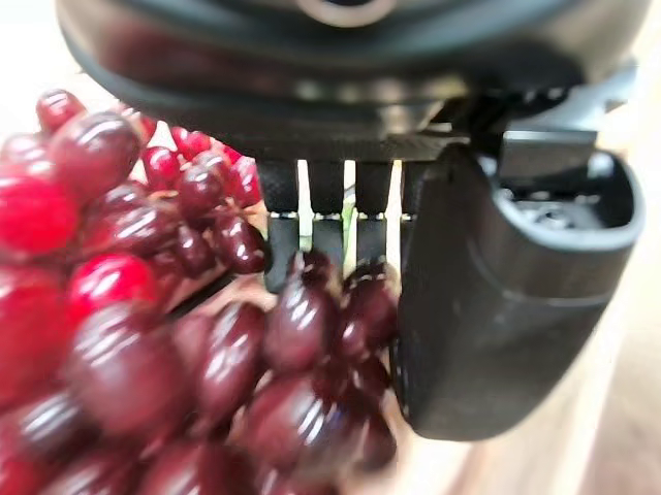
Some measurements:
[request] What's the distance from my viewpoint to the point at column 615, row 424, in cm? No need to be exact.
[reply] 13 cm
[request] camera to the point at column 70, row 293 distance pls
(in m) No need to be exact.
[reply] 0.09 m
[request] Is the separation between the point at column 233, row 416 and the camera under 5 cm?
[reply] Nope
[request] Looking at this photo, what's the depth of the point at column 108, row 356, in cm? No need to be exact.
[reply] 7 cm
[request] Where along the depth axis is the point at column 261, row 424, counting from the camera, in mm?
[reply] 77 mm
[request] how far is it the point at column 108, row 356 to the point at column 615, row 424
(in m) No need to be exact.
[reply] 0.18 m
